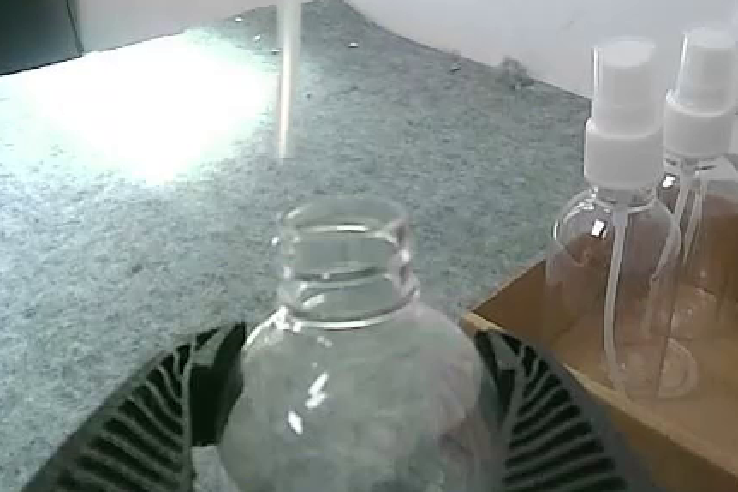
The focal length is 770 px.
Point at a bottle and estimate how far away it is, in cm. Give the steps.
Location: (613, 246)
Endpoints: (563, 208), (673, 222)
Apparent size = sqrt((673 - 563)**2 + (222 - 208)**2) = 111 px
Real size ~ 3.3 cm
Depth = focal length * real size / apparent size = 770 * 3.3 / 111 = 22.9 cm
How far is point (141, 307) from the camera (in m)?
0.35
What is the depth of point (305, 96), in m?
0.56
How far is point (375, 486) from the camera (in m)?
0.10
